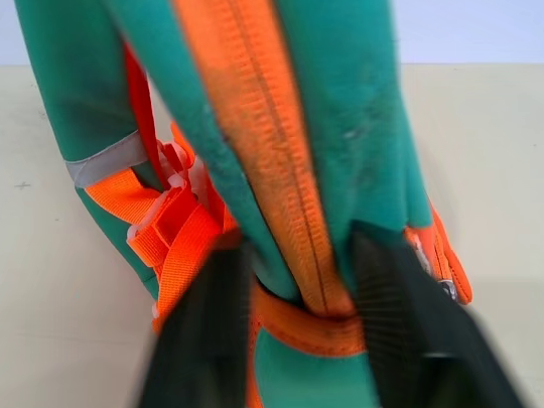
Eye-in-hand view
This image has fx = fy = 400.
Q: camera to the buckle located at (167, 224) longer than camera to the spot at (239, 10)?
A) Yes
B) No
A: A
Q: Of the two, the spot at (208, 280) and the spot at (286, 279), which is closest to the camera?
A) the spot at (286, 279)
B) the spot at (208, 280)
A: B
Q: Which of the spot at (311, 343) and the spot at (300, 71) is at the front, depth-wise?
A) the spot at (300, 71)
B) the spot at (311, 343)
A: A
Q: Roughly how far is the spot at (236, 144) from the buckle located at (167, 224) in the actual scene?
A) 10.7 inches
B) 6.4 inches
C) 3.8 inches
A: C
Q: I'm wondering how far the spot at (56, 126) is from the orange zipper strip located at (282, 176).
A) 3.4 inches
B) 12.5 inches
C) 8.1 inches
D) 5.2 inches
A: D
